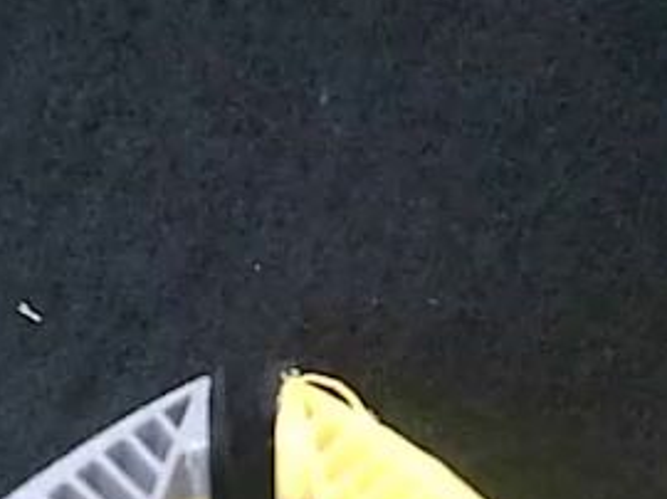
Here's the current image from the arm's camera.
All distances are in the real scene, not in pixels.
| range the spot at (x=369, y=230) to the spot at (x=653, y=1) | 2.0 inches. |
| range to the spot at (x=369, y=230) | 5.7 inches. |
| deeper of the spot at (x=196, y=188) and the spot at (x=159, y=470) | The spot at (x=196, y=188). |
| camera-nearest of the spot at (x=186, y=411) and the spot at (x=537, y=50) | The spot at (x=186, y=411). |
| distance from the spot at (x=159, y=470) to the spot at (x=186, y=411) | 0.5 inches. |
| the spot at (x=653, y=1) depth | 6.0 inches. |
| the spot at (x=45, y=440) depth estimate | 5.4 inches. |
| the spot at (x=537, y=50) → the spot at (x=45, y=440) length | 3.2 inches. |
